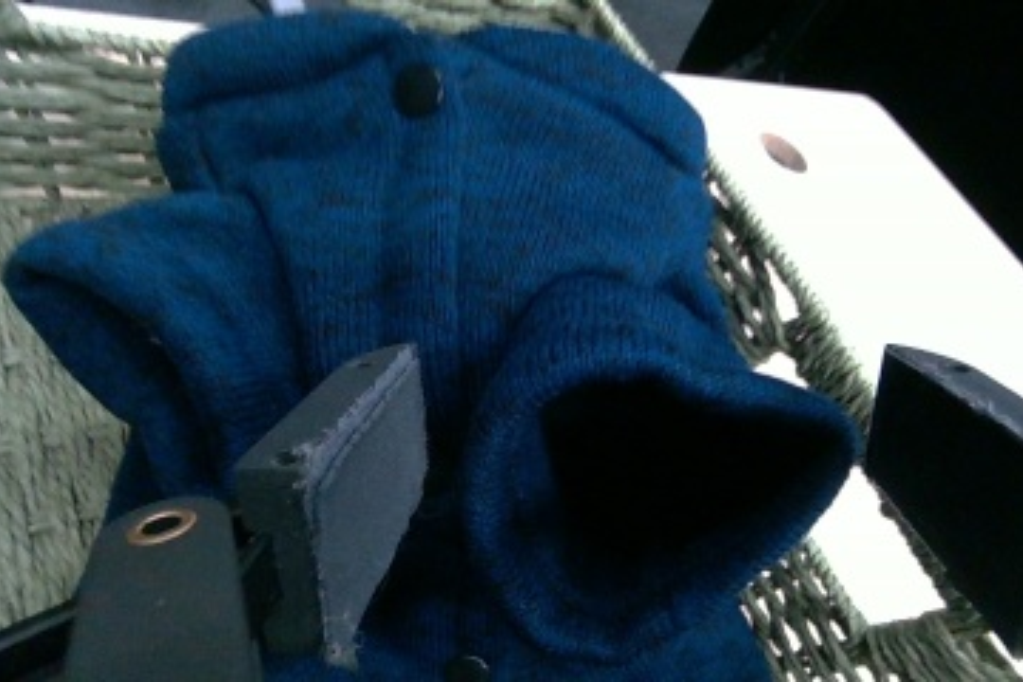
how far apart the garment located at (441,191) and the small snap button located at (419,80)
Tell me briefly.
Estimated: 2.8 centimeters.
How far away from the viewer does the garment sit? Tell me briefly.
About 13.0 centimeters.
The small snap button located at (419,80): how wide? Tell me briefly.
1.0 centimeters wide.
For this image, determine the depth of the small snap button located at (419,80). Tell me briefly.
Roughly 13.6 centimeters.
